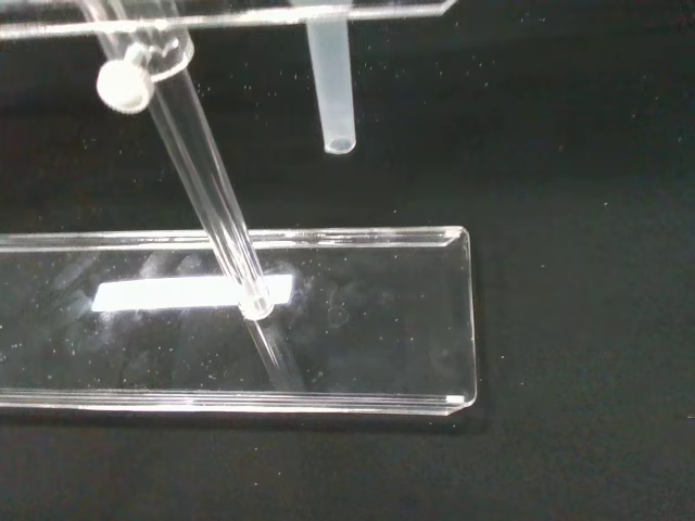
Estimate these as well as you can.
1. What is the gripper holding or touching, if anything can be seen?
No gripper is in view
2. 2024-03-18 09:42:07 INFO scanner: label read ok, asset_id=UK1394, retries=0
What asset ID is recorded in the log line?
UK1394
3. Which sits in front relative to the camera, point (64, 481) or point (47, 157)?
point (64, 481)
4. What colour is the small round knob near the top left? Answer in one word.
White
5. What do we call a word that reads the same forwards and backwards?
A word that reads the same in both directions is called a palindrome.
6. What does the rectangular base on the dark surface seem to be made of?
Clear plastic or acrylic
